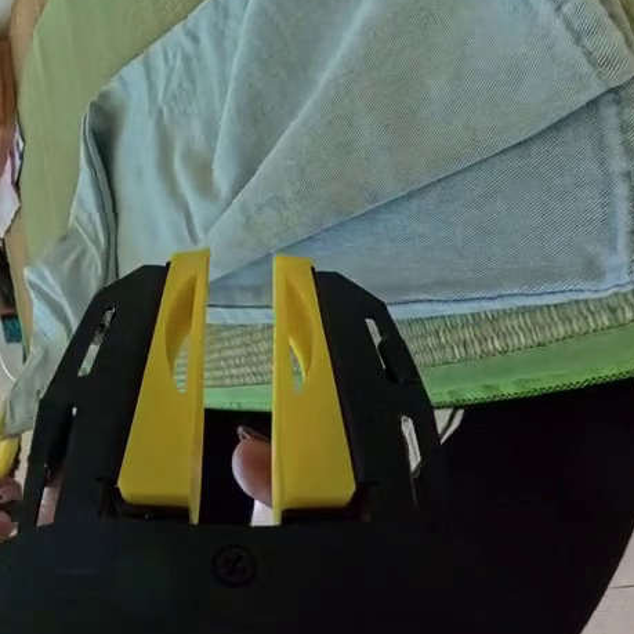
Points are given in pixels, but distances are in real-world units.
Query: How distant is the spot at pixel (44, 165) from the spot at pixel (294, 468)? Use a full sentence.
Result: The straight-line distance between the spot at pixel (294, 468) and the spot at pixel (44, 165) is 57.6 centimeters.
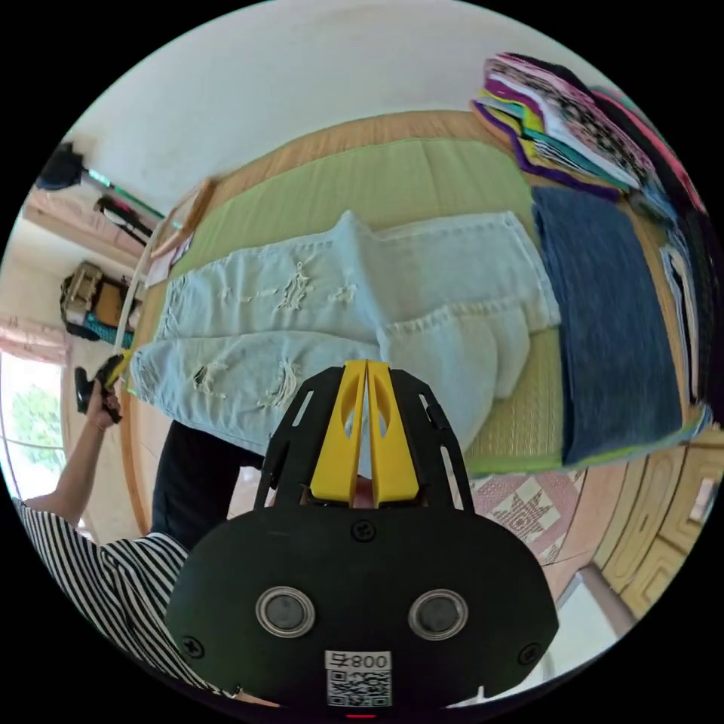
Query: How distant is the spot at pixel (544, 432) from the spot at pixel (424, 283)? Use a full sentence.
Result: The straight-line distance between the spot at pixel (424, 283) and the spot at pixel (544, 432) is 25.3 centimeters.
